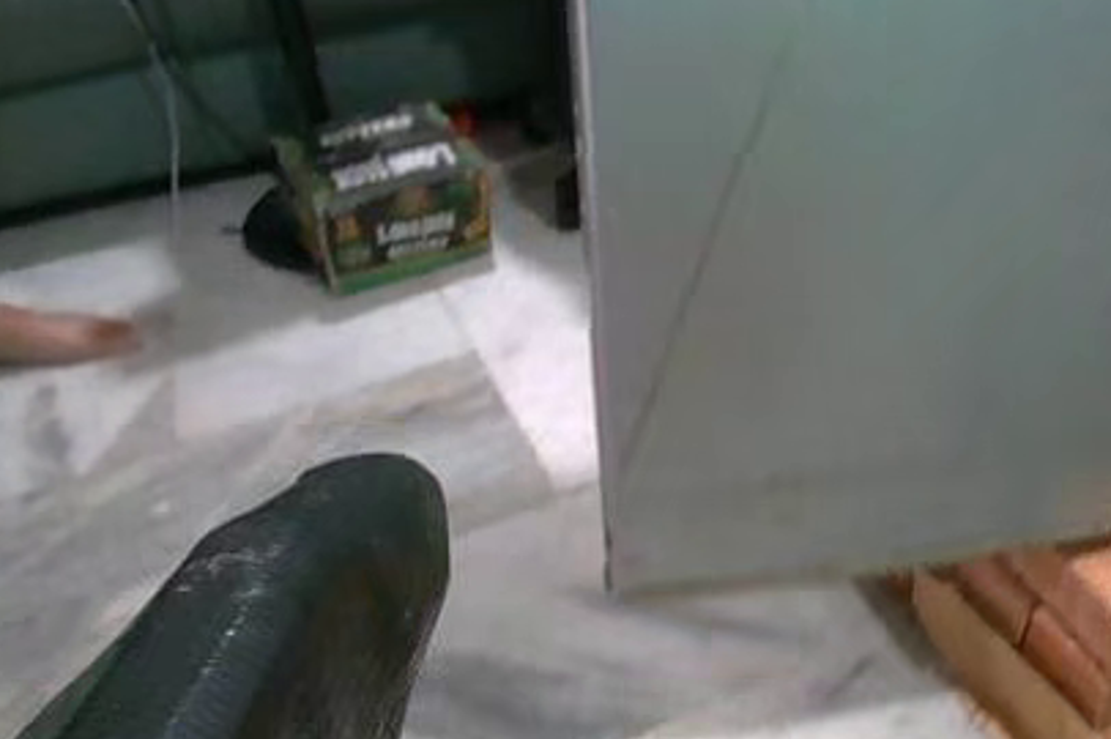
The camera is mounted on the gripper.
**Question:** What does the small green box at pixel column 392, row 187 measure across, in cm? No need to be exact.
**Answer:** 24 cm

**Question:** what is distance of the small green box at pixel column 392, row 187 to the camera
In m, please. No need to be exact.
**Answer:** 1.40 m

